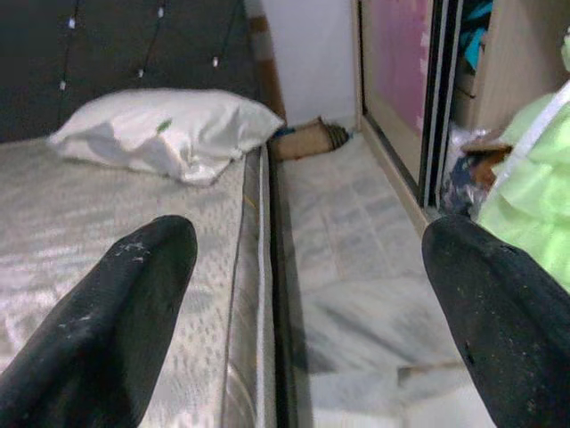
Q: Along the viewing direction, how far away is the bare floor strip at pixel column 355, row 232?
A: The bare floor strip at pixel column 355, row 232 sits about 1.214 m away.
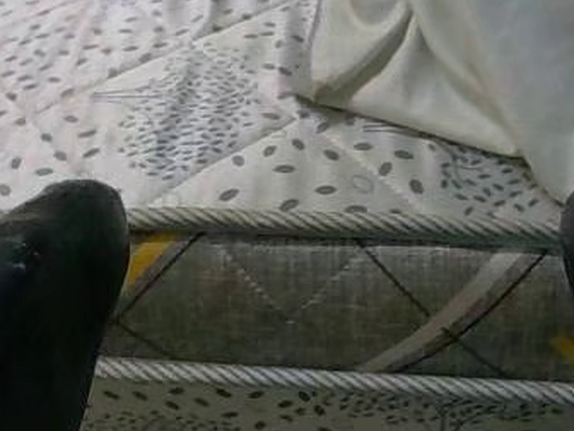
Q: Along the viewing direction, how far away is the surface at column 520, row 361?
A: The surface at column 520, row 361 sits about 0.289 m away.
